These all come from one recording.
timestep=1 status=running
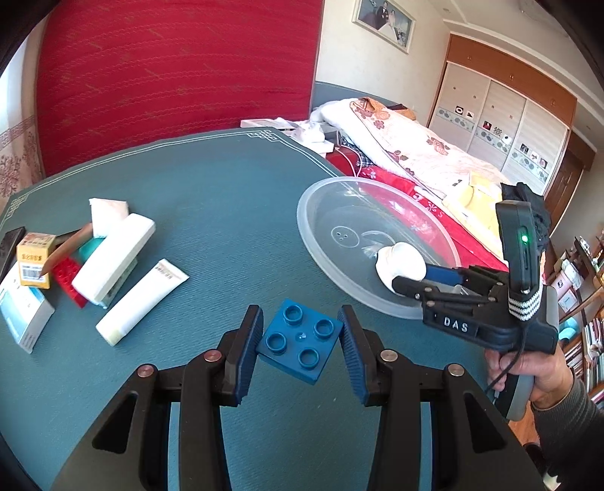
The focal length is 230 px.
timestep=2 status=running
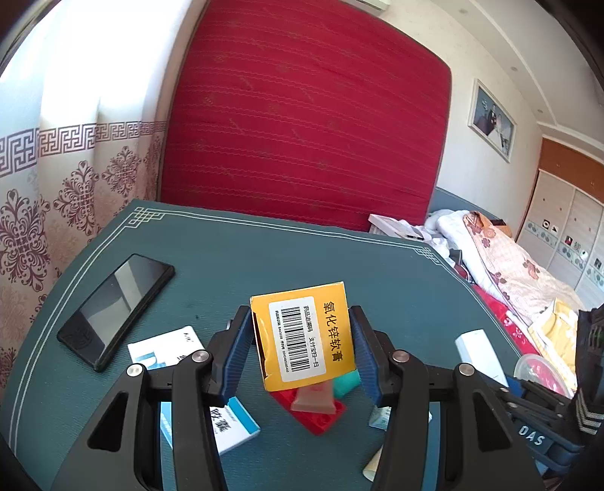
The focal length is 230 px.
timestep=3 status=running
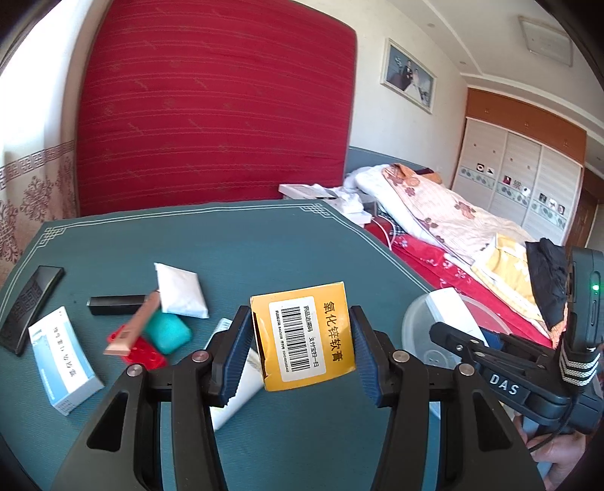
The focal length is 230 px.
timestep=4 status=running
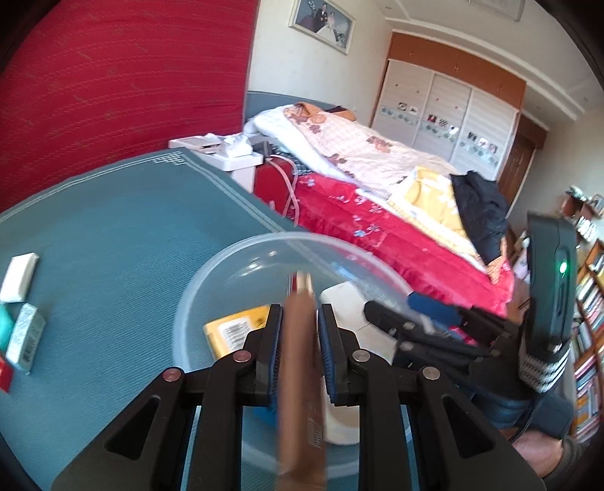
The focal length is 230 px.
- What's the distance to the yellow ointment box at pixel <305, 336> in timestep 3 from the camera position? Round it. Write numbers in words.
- Ten centimetres.
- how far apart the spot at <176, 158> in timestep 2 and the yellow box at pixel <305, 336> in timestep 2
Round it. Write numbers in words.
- One hundred nine centimetres.
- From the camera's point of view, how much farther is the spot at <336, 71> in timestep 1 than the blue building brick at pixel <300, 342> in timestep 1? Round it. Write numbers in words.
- One hundred fifty centimetres.
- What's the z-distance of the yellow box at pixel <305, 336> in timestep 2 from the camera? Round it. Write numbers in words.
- Ten centimetres.
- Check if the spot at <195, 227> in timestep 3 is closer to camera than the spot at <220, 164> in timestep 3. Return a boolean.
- True
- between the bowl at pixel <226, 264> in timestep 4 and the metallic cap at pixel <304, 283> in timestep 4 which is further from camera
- The bowl.
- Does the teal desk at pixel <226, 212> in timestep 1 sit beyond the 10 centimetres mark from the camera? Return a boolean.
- True
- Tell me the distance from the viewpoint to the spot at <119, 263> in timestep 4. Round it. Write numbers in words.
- Twenty centimetres.
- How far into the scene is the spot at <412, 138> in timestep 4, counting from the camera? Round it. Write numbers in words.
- Three hundred eleven centimetres.
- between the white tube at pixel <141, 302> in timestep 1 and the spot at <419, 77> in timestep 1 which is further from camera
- The spot at <419, 77> in timestep 1.
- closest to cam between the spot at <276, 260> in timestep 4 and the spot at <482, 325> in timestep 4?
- The spot at <482, 325> in timestep 4.
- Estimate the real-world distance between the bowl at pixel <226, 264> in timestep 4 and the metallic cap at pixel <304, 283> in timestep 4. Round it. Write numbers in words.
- Ten centimetres.
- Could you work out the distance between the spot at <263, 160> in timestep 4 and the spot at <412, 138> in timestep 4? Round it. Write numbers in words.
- Three hundred twenty-six centimetres.
